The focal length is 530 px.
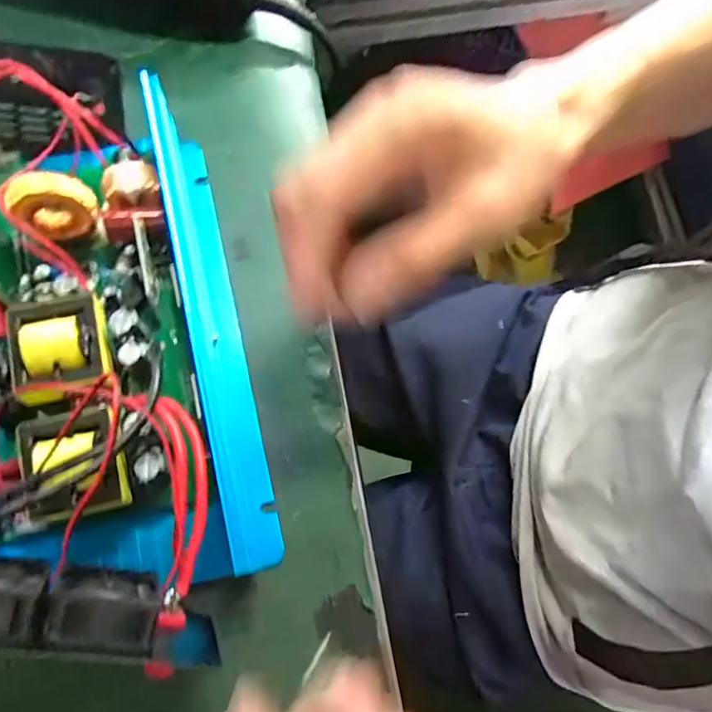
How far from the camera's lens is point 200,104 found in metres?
0.361

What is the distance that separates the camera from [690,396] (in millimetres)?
343

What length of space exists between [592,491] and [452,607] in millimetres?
145

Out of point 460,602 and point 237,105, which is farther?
point 460,602

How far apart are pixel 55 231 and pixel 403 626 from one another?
14.74 inches

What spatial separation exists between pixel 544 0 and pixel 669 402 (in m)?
0.328

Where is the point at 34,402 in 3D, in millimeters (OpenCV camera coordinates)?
(-156, 24, 239)

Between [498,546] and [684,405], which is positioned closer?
[684,405]

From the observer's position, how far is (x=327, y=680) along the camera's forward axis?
16.7 centimetres

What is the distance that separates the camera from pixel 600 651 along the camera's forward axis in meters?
0.333

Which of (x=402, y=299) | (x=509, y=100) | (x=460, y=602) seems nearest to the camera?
(x=402, y=299)

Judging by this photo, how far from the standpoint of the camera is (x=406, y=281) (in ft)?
0.697

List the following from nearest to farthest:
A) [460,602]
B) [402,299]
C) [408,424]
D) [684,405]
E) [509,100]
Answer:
[402,299], [509,100], [684,405], [460,602], [408,424]

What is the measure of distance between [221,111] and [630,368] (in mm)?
319

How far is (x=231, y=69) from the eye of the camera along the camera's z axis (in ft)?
1.210

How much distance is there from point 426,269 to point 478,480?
0.921ft

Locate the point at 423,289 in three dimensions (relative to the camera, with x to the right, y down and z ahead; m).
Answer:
(0.024, -0.023, 0.213)

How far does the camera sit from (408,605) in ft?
1.358

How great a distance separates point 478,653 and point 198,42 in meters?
0.492

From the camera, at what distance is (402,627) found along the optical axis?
1.343 ft

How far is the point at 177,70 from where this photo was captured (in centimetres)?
36.9

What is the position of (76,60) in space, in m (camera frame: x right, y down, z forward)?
(-0.162, -0.166, 0.313)

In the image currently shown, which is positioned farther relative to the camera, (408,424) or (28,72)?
(408,424)
